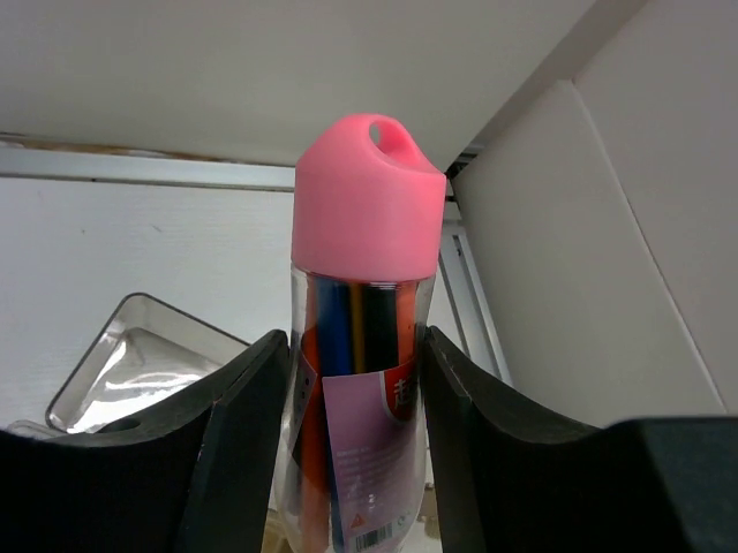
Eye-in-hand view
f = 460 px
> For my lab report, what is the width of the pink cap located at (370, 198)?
Just about 3.9 cm.
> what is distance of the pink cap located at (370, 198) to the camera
I'd say 11.0 cm.
